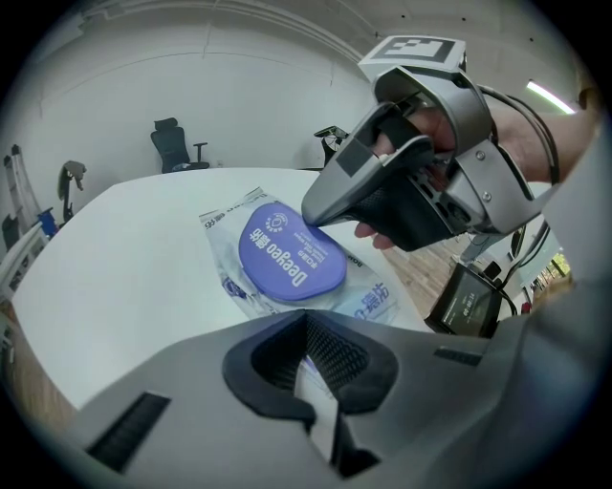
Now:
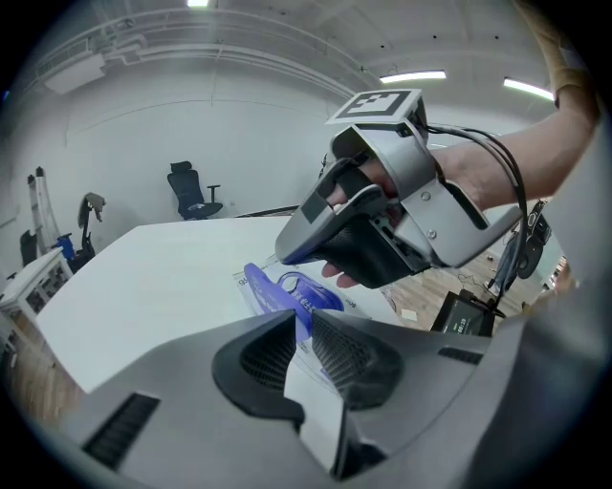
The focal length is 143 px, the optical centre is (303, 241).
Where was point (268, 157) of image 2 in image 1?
[262, 114]
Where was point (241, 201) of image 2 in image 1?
[230, 160]
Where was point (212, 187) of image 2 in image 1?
[199, 145]
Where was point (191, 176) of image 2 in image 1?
[177, 133]
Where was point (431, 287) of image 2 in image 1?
[418, 265]
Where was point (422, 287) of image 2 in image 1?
[410, 264]
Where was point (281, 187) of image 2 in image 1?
[274, 148]
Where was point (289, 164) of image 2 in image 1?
[284, 124]
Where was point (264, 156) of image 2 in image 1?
[258, 113]
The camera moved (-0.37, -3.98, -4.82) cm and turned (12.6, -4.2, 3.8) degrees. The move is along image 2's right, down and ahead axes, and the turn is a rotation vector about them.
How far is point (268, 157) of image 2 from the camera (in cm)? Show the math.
Match in image 1: (262, 114)
Lens distortion: too large to triangulate
Depth ≈ 245.0 cm
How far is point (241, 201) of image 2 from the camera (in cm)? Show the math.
Match in image 1: (230, 160)
Lens distortion: too large to triangulate
Depth ≈ 253.0 cm
